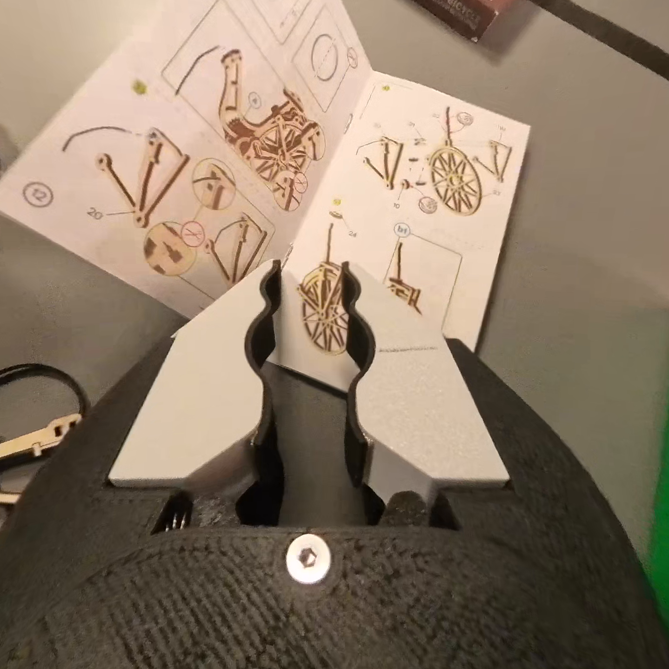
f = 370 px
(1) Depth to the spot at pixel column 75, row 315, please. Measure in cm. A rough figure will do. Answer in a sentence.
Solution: Looking through the camera, the spot at pixel column 75, row 315 is about 13 cm away.
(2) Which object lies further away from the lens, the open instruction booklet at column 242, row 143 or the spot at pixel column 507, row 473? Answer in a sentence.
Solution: Given the open instruction booklet at column 242, row 143 and the spot at pixel column 507, row 473, the farther one from the lens is the open instruction booklet at column 242, row 143.
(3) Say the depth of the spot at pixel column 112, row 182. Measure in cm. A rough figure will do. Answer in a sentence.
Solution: The camera sees the spot at pixel column 112, row 182 at a depth of 10 cm.
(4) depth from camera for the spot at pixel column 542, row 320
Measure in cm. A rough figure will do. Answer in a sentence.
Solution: The depth of the spot at pixel column 542, row 320 is 18 cm.
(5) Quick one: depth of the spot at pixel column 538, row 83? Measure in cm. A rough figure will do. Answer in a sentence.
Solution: In this image, the depth of the spot at pixel column 538, row 83 is roughly 21 cm.
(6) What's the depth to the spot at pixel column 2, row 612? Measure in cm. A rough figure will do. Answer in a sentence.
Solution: Along the camera's viewing axis, the spot at pixel column 2, row 612 is 5 cm out.
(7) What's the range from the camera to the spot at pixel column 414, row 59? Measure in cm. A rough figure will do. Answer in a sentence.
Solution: The spot at pixel column 414, row 59 is at a depth of 20 cm.
